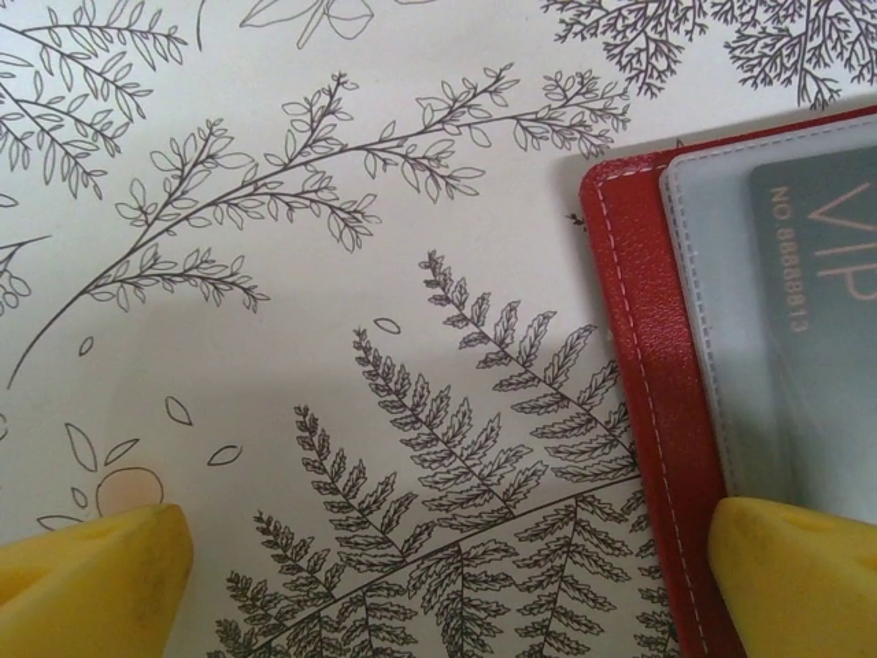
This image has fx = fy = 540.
Query: Compute the lateral displacement of the red card holder at x=657, y=343 from the center of the fingertips.
Result: Maybe 3.6 cm right.
Query: How far ahead of the fingertips is the red card holder at x=657, y=343, measured along the gripper's pointing direction?
Result: 1.5 cm forward.
